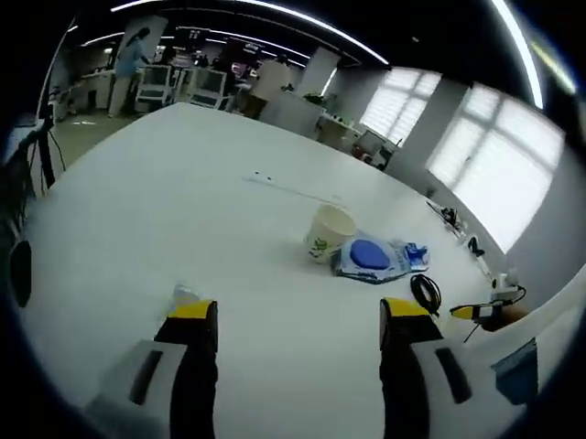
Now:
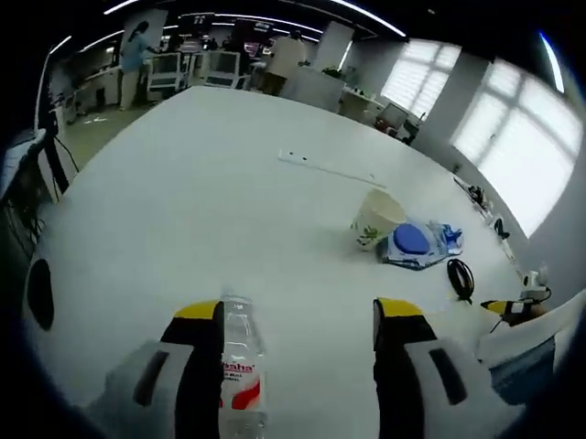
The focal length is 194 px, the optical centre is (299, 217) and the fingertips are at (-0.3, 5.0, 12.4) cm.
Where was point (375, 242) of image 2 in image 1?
[328, 255]
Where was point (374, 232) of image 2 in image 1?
[323, 244]
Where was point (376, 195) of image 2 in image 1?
[328, 211]
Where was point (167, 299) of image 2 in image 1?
[131, 291]
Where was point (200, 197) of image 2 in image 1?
[171, 205]
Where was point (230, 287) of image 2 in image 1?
[185, 285]
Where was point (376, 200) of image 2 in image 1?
[328, 216]
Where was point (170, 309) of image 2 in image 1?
[133, 300]
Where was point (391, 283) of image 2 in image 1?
[345, 295]
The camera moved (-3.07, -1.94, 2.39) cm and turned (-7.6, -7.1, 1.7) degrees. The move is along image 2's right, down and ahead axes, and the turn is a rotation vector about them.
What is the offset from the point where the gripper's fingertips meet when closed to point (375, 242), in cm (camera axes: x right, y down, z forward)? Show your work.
In image 1: (328, 255)
Lens distortion: too large to triangulate
Estimated depth ≈ 27.6 cm
Right of the camera ≈ 11.6 cm
Down from the camera ≈ 3.8 cm
From the fingertips = (right, down, depth) - fingertips = (11.6, 3.8, 27.6) - (-0.3, 5.0, 12.4) = (11.9, -1.2, 15.2) cm
Is that point where the fingertips would close? no
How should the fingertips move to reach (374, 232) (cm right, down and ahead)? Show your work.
In image 1: (323, 244)
Lens distortion: too large to triangulate
Estimated depth ≈ 25.7 cm
Right of the camera ≈ 10.5 cm
Down from the camera ≈ 2.1 cm
From the fingertips = (right, down, depth) - fingertips = (10.5, 2.1, 25.7) - (-0.3, 5.0, 12.4) = (10.8, -2.9, 13.3) cm
Is that point where the fingertips would close? no
